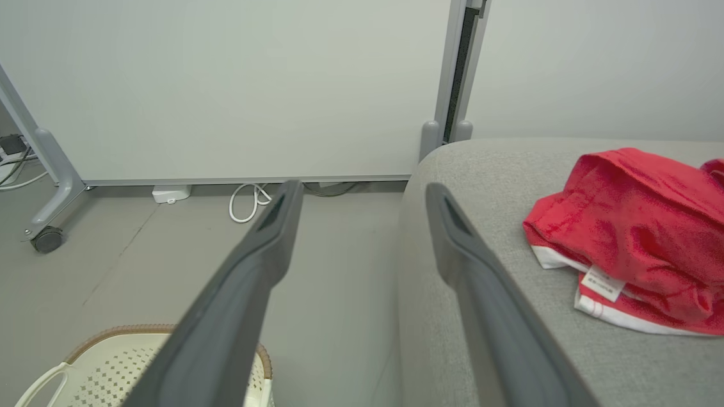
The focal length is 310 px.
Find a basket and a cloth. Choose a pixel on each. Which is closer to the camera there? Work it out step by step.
Basket: pixel (102, 369), depth ≈ 43.5 cm
Cloth: pixel (657, 220), depth ≈ 20.6 cm
Comparison: 20.6 < 43.5
Closer: cloth
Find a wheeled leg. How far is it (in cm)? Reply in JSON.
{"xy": [43, 233], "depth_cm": 71.5}
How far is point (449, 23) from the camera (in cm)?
60.8
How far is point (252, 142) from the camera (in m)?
0.766
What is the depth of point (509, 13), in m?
0.595
